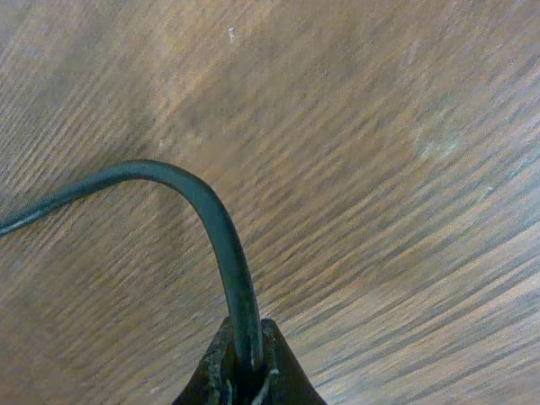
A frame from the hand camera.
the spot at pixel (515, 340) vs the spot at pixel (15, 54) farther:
The spot at pixel (15, 54).
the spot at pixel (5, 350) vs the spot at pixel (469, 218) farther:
The spot at pixel (5, 350).
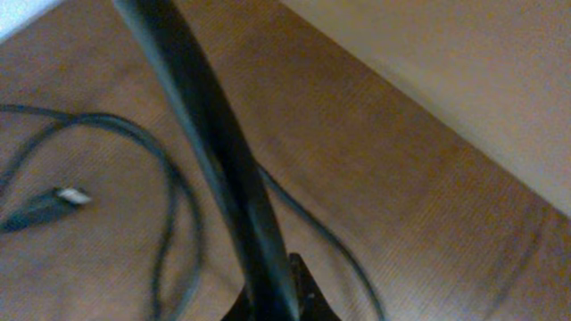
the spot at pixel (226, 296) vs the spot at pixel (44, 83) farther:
The spot at pixel (44, 83).
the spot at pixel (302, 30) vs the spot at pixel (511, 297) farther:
The spot at pixel (302, 30).
